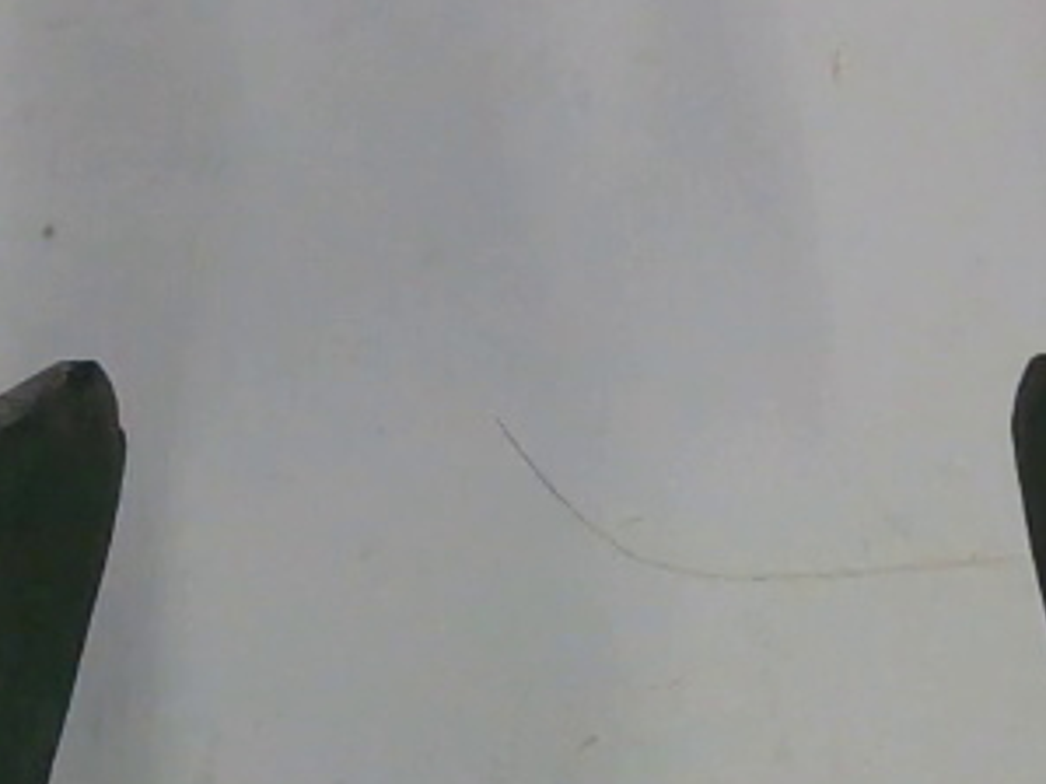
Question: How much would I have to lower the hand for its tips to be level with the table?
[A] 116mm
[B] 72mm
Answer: [A]

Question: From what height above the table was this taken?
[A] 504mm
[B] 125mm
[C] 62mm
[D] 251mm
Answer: [D]

